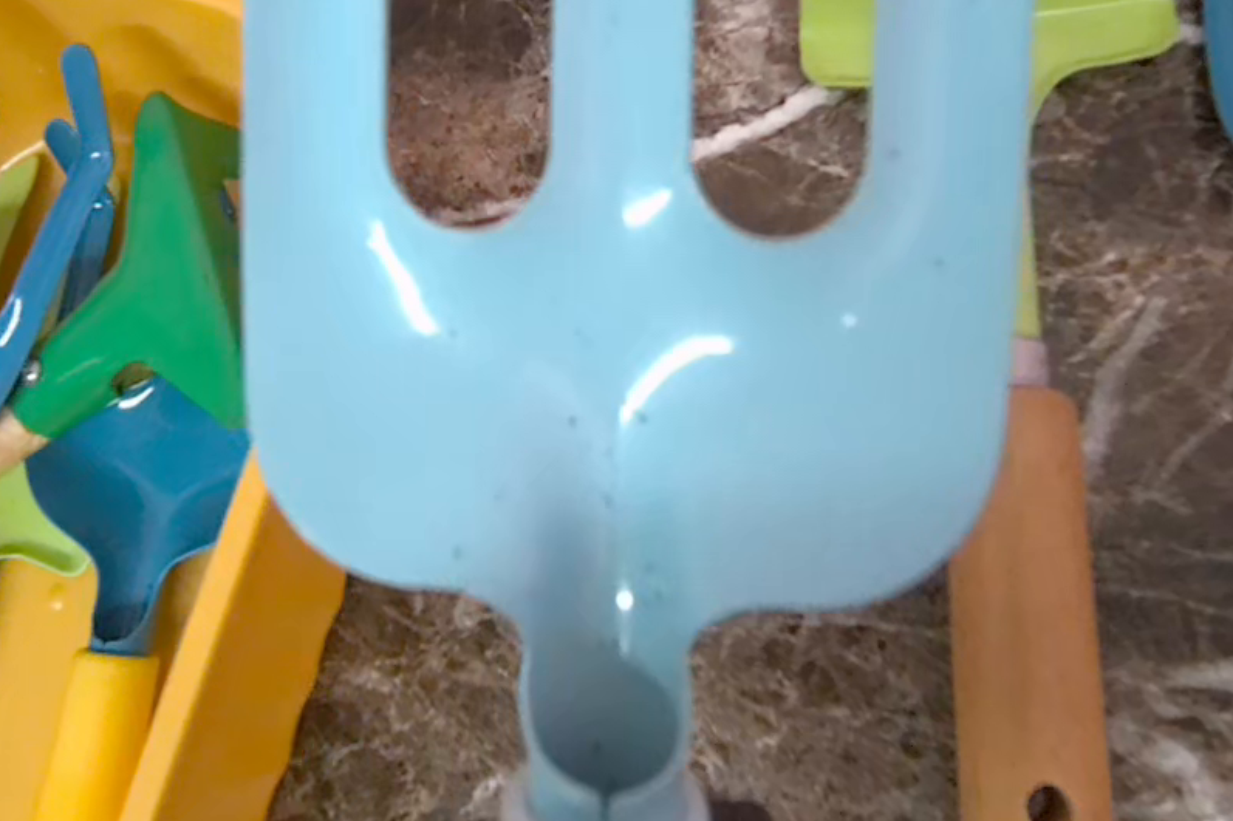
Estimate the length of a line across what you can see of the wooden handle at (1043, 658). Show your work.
Physical span ≈ 2.3 cm
Endpoints: (953, 666), (1099, 654)
Span in pixels = √((1099 − 953)² + (666 − 654)²) = 146 px
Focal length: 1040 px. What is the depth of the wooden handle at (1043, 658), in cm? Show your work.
Depth = focal length × physical span ÷ span in pixels = 1040 × 2.3 ÷ 146 = 16.4 cm
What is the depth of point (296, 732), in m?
0.23
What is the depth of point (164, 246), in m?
0.21
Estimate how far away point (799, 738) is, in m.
0.20
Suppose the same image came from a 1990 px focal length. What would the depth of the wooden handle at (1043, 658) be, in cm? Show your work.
Depth = focal length × physical span ÷ span in pixels = 1990 × 2.3 ÷ 146 = 31.3 cm
